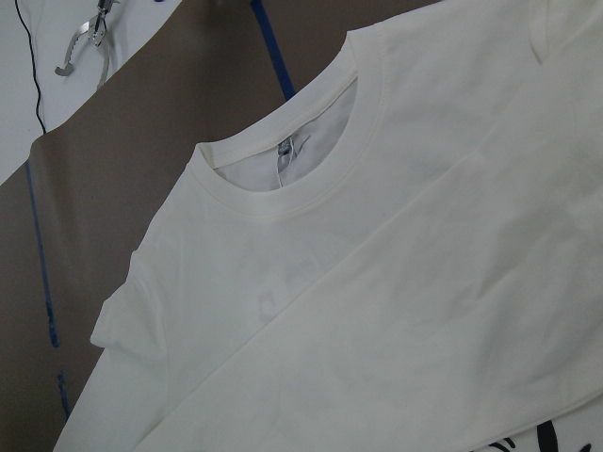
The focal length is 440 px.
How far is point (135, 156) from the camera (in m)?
0.461
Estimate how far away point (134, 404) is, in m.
0.429
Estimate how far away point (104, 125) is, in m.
0.496
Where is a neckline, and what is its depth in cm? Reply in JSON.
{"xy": [359, 61], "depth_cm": 32.8}
